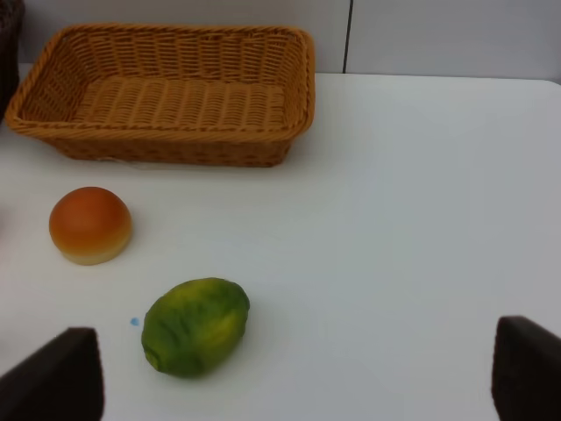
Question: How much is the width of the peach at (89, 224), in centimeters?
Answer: 7 cm

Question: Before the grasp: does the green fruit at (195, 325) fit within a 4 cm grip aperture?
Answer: No

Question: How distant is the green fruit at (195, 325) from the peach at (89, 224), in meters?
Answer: 0.15 m

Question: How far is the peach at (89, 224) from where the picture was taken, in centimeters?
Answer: 45 cm

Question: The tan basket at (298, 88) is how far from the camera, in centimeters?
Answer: 58 cm

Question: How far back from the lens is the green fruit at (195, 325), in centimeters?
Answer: 36 cm

